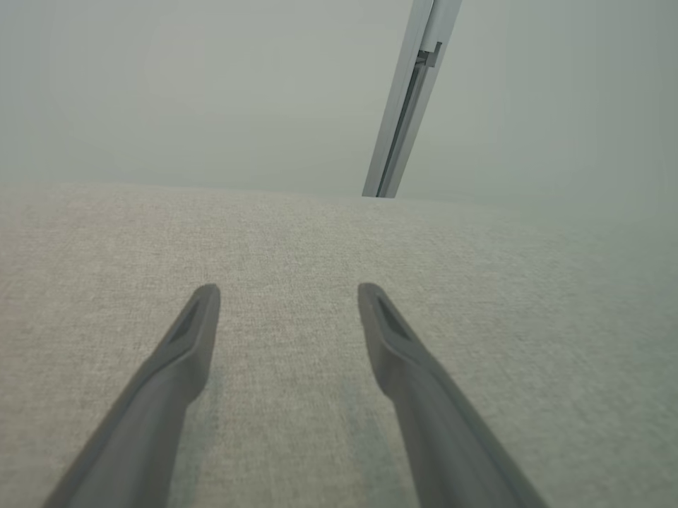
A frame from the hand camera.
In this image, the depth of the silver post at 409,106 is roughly 0.599 m.
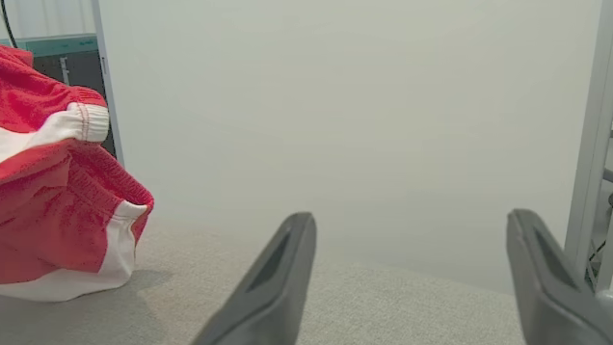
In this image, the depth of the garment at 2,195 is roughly 0.331 m.
